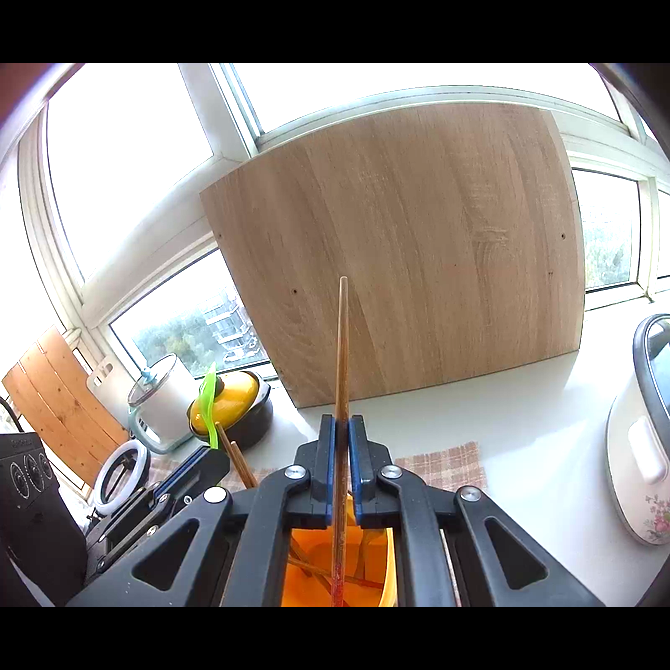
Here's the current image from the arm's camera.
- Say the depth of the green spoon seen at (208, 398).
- about 0.151 metres
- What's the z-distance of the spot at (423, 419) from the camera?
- about 0.356 metres
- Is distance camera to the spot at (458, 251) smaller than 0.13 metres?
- no
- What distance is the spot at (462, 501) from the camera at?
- about 0.061 metres
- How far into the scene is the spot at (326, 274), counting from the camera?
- about 0.336 metres
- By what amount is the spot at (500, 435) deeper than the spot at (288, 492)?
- about 0.212 metres
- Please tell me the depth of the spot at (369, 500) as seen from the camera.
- about 0.070 metres
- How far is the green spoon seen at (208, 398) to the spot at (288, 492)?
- about 0.107 metres
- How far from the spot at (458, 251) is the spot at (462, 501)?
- about 0.311 metres
